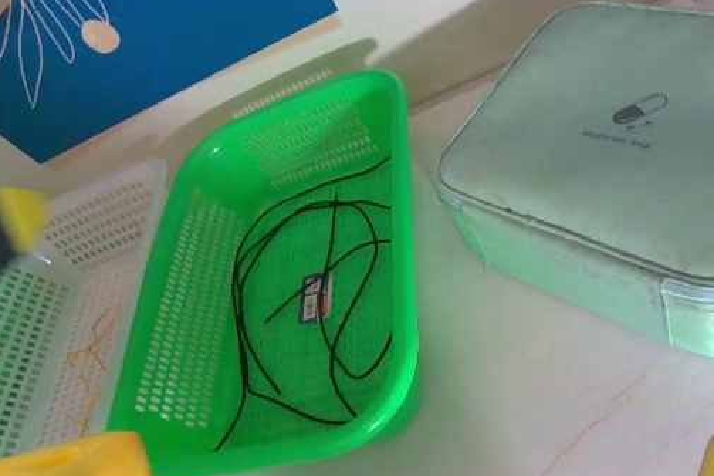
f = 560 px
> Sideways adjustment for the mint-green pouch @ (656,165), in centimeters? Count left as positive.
-15.3
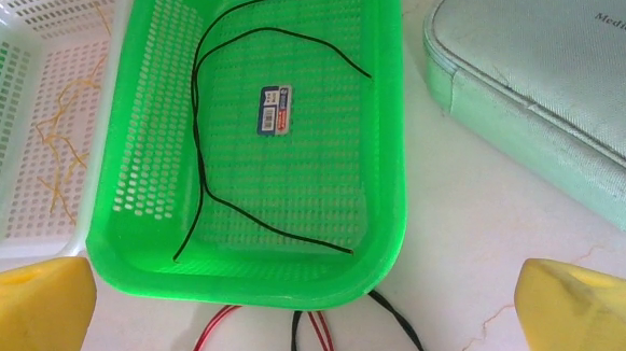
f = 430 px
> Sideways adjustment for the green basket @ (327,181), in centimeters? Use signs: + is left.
-2.2
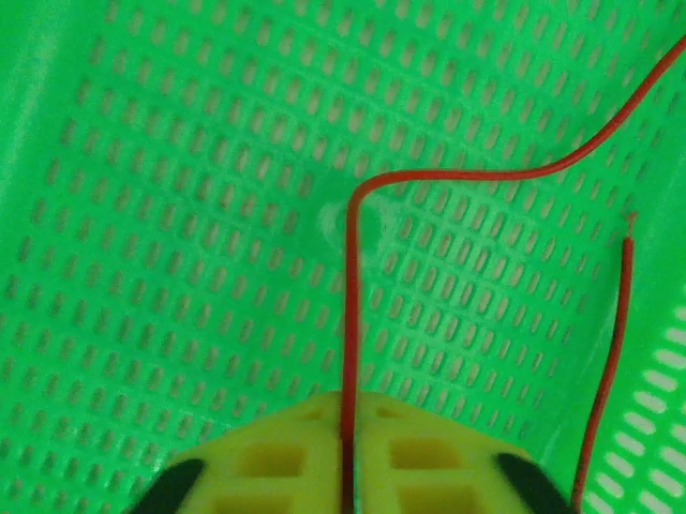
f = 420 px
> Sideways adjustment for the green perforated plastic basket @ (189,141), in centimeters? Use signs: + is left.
+4.5
